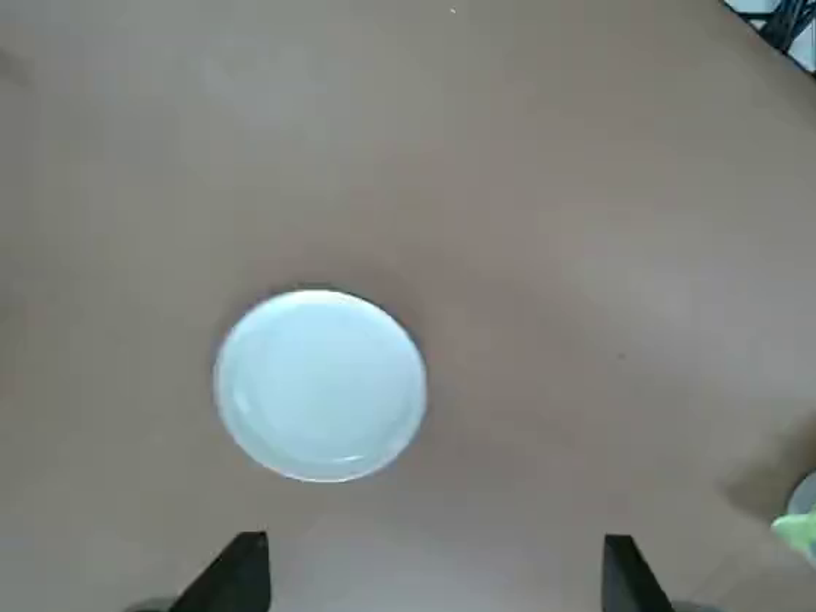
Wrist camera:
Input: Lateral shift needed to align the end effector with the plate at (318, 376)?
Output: Just about 0.138 meters to the left.
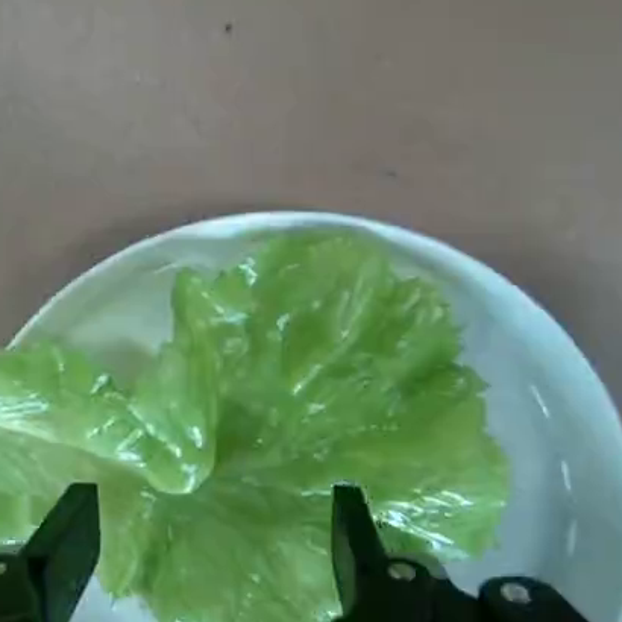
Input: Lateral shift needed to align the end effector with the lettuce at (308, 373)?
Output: Just about 0.023 meters to the right.
